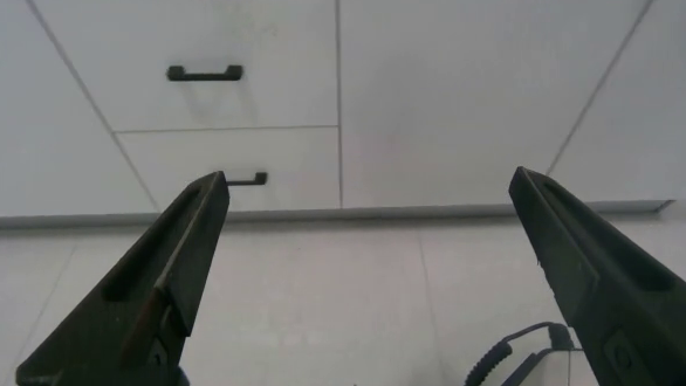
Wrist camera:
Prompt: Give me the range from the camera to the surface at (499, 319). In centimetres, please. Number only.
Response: 71.7

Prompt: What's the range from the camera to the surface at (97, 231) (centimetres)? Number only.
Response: 82.3

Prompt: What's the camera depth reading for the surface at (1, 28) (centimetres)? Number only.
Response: 46.0

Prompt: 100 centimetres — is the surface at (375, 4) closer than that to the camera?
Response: Yes

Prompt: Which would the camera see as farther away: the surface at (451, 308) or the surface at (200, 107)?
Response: surface at (451, 308)

